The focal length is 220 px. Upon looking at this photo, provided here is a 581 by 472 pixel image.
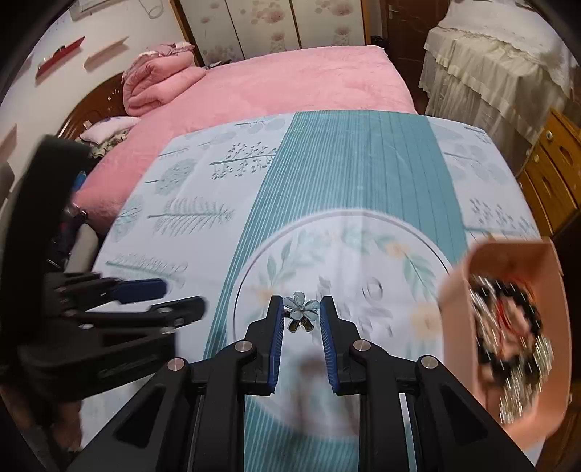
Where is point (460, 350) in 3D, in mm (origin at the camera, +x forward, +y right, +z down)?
(113, 112, 71)

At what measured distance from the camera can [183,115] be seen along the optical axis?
901 mm

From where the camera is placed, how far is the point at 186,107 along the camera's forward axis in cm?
98.2

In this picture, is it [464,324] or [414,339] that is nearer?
[464,324]

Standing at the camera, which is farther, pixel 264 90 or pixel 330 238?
pixel 264 90

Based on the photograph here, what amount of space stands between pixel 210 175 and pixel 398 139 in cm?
28.6

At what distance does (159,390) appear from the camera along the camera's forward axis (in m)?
0.05

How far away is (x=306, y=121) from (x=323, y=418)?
15.96 inches

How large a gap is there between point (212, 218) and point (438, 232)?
25.6cm

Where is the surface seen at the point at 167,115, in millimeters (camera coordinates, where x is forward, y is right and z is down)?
(1012, -813, -823)

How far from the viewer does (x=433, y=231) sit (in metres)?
0.20

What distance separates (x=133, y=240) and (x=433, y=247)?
38.9cm

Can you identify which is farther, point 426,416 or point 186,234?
point 186,234

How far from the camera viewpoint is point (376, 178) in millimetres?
243

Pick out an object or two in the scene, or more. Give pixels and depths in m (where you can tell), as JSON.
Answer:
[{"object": "flower brooch", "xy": [301, 309]}, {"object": "tablecloth", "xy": [363, 163], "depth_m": 0.259}, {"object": "black bead bracelet", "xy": [490, 326]}]

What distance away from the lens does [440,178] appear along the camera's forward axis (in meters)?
0.23

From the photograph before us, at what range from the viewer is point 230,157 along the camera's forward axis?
32.2 centimetres

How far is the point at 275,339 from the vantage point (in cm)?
8.6
